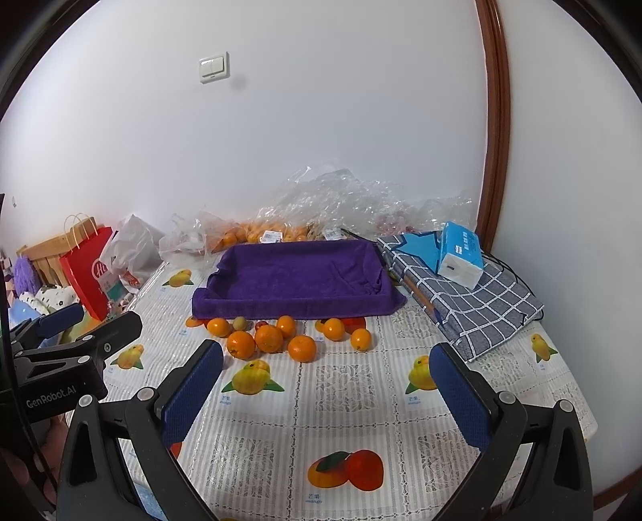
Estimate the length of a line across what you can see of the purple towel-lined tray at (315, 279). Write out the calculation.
True size ≈ 34.4 cm
Edge pixels: (206, 285), (388, 276)
Size in the image = √((388 - 206)² + (285 - 276)²) = 182 px
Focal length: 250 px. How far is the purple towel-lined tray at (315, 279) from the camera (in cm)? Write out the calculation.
Depth = focal length · true size / size in the image = 250 · 34.4 / 182 = 47.3 cm
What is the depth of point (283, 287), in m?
0.478
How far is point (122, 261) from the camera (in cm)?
57.8
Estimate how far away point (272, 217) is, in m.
0.661
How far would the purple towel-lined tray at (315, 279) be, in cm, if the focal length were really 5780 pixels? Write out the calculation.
Depth = focal length · true size / size in the image = 5780 · 34.4 / 182 = 1092.5 cm
